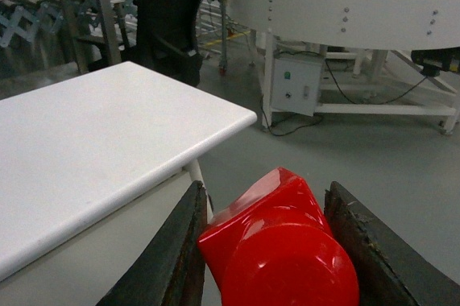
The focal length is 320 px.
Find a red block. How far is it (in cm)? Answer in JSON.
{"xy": [283, 251], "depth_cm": 6.5}
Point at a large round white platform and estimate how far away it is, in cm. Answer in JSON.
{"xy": [352, 5], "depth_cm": 144.3}
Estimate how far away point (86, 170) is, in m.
0.53
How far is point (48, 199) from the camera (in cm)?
47.0
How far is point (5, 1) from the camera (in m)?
1.61
